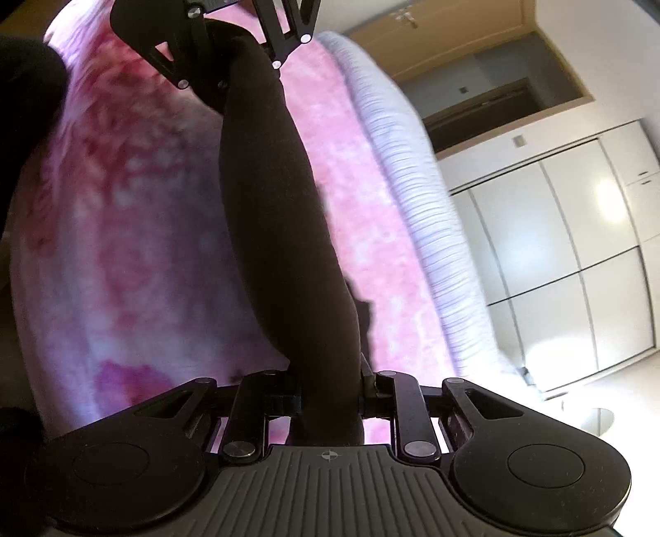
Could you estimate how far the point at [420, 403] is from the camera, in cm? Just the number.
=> 7.7
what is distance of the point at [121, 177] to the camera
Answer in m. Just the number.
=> 0.169
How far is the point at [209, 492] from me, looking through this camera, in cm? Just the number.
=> 4.2
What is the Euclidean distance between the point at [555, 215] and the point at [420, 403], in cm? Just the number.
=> 237.0
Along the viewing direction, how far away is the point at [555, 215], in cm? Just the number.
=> 170.9
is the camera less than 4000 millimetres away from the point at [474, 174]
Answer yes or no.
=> Yes.
